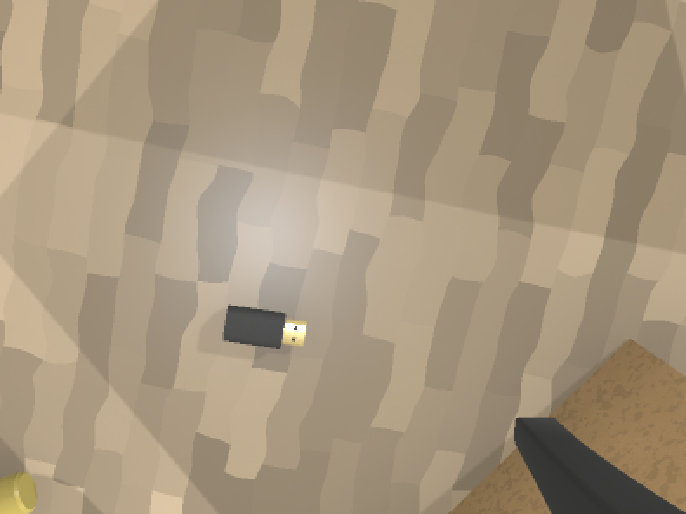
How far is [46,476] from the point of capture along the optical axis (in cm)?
23.1

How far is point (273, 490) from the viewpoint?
237 millimetres

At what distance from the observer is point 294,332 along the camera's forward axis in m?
0.22

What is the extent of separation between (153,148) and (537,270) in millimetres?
124

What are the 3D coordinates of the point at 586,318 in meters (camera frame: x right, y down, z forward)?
(0.076, 0.019, 0.231)

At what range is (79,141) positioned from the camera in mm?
209

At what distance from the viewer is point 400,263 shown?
22.3cm

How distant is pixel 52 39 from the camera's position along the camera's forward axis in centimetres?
20.3

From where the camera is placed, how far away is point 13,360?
0.22m

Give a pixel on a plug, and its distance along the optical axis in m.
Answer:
(263, 327), 0.217 m

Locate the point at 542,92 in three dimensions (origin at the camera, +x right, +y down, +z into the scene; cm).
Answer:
(5.9, -4.9, 21.6)

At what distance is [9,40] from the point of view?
0.20 meters
